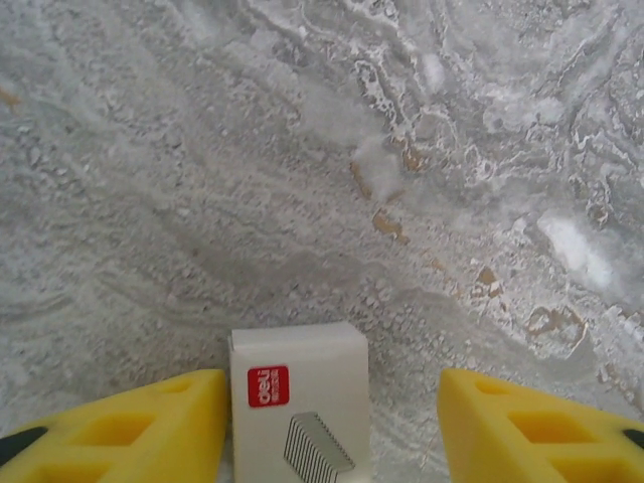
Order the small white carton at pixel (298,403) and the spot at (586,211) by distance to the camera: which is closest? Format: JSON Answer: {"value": "small white carton at pixel (298,403)"}
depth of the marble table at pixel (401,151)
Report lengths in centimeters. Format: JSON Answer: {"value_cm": 10.8}
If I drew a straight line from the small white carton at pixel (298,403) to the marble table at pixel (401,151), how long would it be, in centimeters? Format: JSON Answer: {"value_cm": 6.9}
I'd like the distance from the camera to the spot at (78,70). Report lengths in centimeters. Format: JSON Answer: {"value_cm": 8.8}
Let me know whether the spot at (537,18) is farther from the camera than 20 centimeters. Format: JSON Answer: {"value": false}
